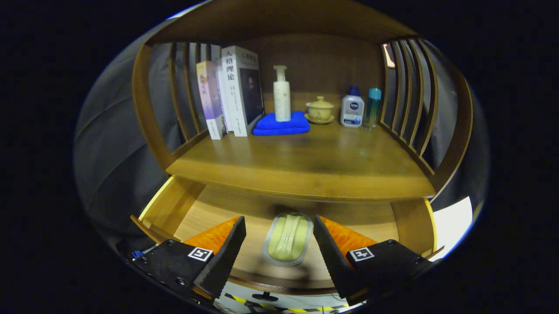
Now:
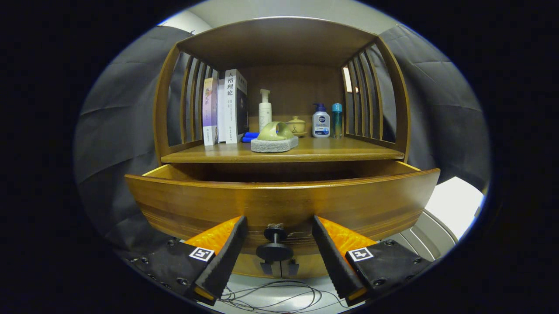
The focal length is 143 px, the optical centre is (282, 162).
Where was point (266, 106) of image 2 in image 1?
[282, 86]
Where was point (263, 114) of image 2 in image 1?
[280, 96]
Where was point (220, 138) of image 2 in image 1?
[229, 128]
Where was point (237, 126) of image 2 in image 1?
[246, 115]
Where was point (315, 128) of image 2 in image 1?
[344, 115]
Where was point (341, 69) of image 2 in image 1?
[381, 45]
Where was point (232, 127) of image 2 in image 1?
[239, 118]
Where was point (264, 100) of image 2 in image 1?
[280, 78]
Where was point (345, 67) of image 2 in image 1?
[384, 44]
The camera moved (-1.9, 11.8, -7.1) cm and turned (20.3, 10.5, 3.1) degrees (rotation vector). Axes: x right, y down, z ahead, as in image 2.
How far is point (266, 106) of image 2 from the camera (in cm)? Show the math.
Same point in image 1: (282, 86)
Lens distortion: too large to triangulate
Estimated depth ≈ 44.3 cm
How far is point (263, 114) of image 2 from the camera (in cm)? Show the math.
Same point in image 1: (280, 96)
Lens distortion: too large to triangulate
Estimated depth ≈ 44.8 cm
